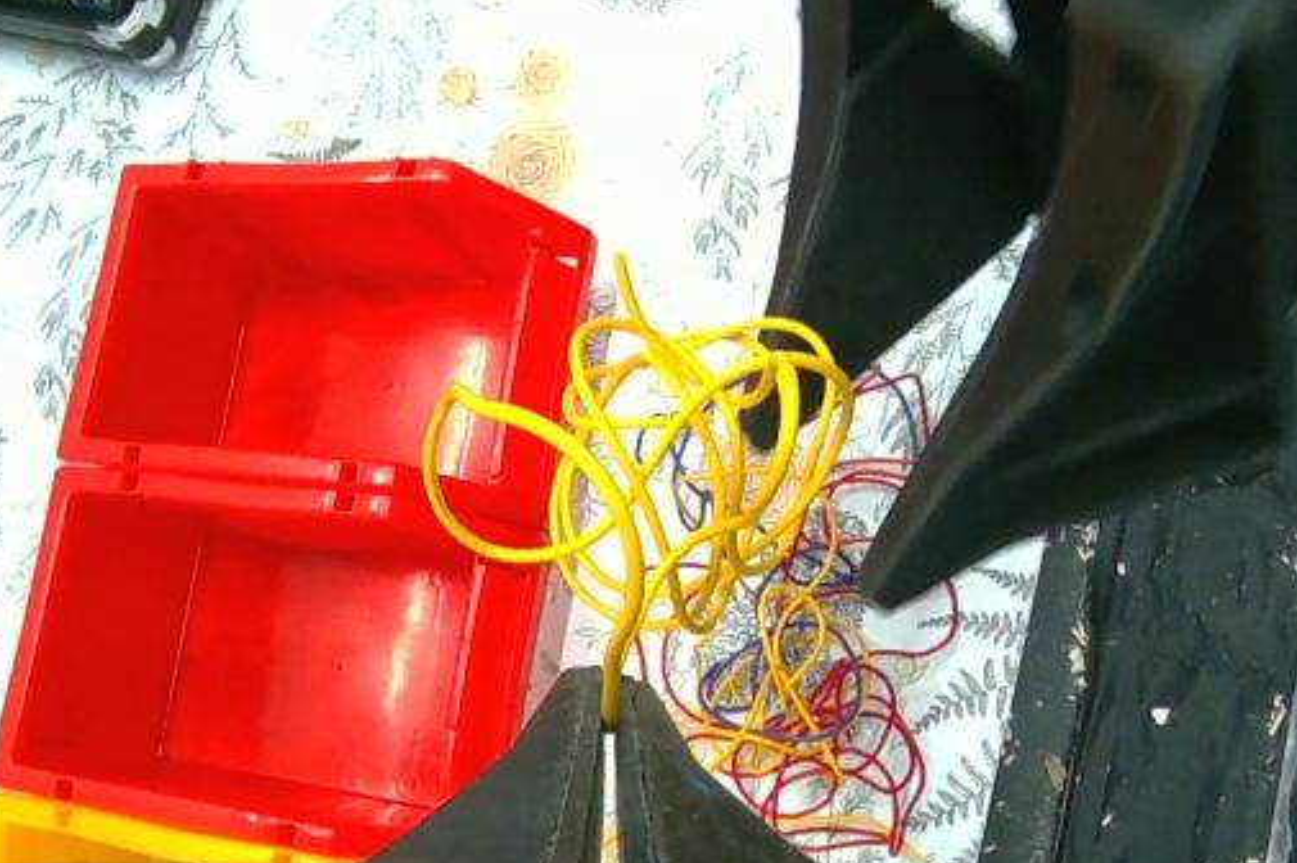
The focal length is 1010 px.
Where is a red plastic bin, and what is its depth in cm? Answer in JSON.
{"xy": [260, 663], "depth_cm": 42.5}
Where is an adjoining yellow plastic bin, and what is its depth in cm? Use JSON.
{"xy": [32, 836], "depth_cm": 36.0}
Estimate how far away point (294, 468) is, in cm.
34.7
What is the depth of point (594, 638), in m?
0.396
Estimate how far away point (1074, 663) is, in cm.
36.3
